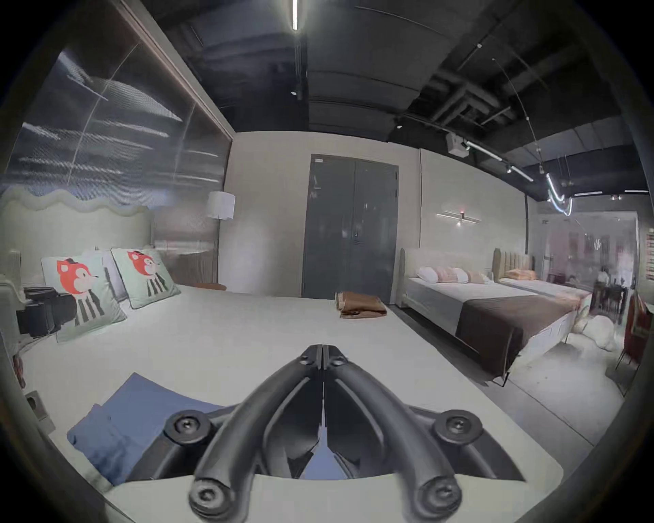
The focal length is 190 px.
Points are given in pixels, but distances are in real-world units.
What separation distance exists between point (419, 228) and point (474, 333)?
84.71 inches

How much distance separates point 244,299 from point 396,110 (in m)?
2.865

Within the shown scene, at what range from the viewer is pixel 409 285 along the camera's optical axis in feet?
8.987

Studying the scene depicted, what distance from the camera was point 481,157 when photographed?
2.881 m

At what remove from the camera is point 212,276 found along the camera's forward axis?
260.4cm

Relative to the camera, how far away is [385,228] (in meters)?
3.006

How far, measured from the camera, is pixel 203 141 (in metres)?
1.889

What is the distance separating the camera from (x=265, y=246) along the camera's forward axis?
2.860 metres

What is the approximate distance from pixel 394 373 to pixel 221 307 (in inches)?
36.87

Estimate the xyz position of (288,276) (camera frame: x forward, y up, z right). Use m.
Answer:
(2.931, -0.212, -0.596)

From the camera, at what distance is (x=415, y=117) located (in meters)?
2.040

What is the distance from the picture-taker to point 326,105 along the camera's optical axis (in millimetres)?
2075

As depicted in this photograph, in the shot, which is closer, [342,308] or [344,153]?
[342,308]

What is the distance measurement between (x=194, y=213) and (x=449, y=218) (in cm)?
408.2

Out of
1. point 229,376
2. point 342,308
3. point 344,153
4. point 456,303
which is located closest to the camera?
point 229,376

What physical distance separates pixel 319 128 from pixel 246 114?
4.710 ft

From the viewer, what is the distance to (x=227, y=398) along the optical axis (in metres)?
0.357

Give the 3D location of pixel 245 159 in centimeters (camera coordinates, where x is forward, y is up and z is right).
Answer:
(273.0, 169.2, -134.1)

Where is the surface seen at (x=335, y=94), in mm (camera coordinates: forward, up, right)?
(1830, 2113, 107)

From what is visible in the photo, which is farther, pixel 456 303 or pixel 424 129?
pixel 424 129

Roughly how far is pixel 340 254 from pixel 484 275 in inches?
101.13

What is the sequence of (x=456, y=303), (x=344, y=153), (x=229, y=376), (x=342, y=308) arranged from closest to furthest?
(x=229, y=376), (x=342, y=308), (x=456, y=303), (x=344, y=153)

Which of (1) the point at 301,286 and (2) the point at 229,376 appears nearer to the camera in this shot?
(2) the point at 229,376
